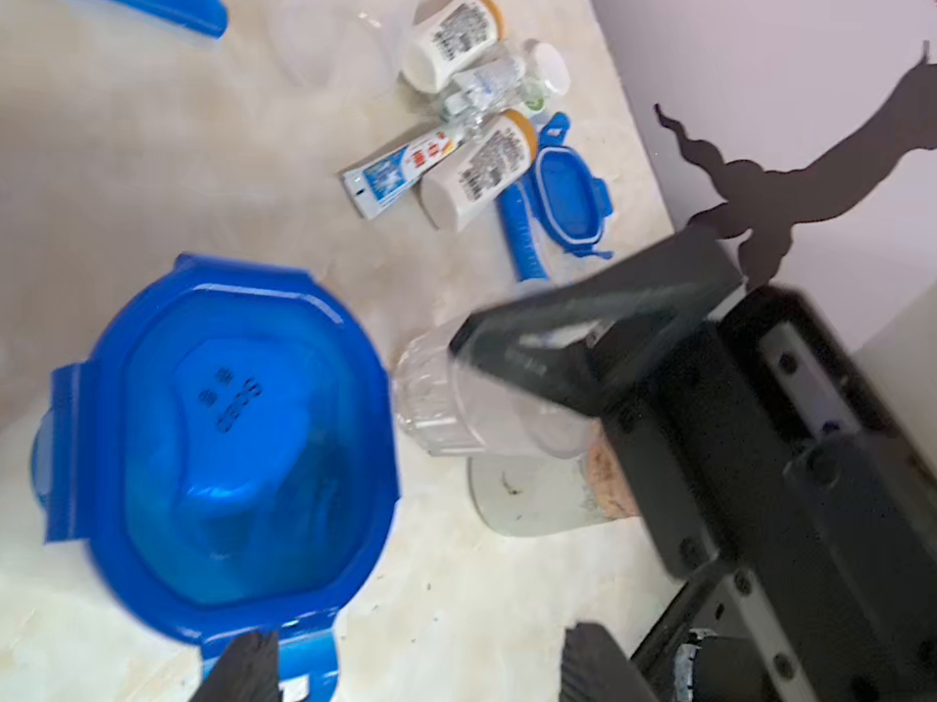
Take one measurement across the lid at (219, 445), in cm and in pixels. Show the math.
Actual span ~ 8.5 cm
Edges: (106, 331), (360, 587)
Span in the image = sqrt((360 - 106)**2 + (587 - 331)**2) = 361 px
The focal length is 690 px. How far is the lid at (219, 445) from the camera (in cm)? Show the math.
Depth = focal length * actual span / span in the image = 690 * 8.5 / 361 = 16.2 cm
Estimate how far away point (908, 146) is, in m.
0.610
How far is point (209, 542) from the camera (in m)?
0.152
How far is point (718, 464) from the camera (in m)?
0.194
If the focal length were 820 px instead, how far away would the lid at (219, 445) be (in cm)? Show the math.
Depth = focal length * actual span / span in the image = 820 * 8.5 / 361 = 19.3 cm
